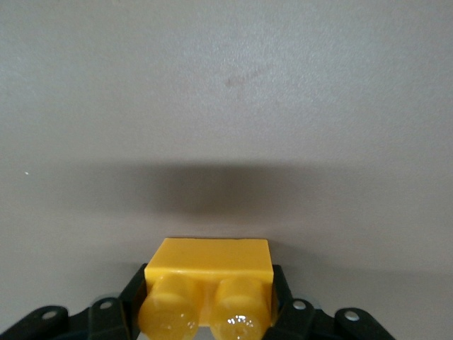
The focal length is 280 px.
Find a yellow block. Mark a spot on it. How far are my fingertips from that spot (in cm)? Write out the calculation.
Where the fingertips would meet: pixel (211, 276), depth ≈ 16.4 cm
Yellow block: pixel (205, 281), depth ≈ 13.0 cm
Forward = object depth - fingertip depth = 13.0 - 16.4 = -3.4 cm
Right of the fingertips ≈ -0.1 cm
Down from the fingertips ≈ -1.1 cm
Total distance = sqrt(forward^2 + right^2 + down^2) = sqrt((-3.4)^2 + (-0.1)^2 + (-1.1)^2) = 3.6 cm
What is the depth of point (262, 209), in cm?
16.2
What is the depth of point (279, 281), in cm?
13.4
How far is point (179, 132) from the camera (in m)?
0.157
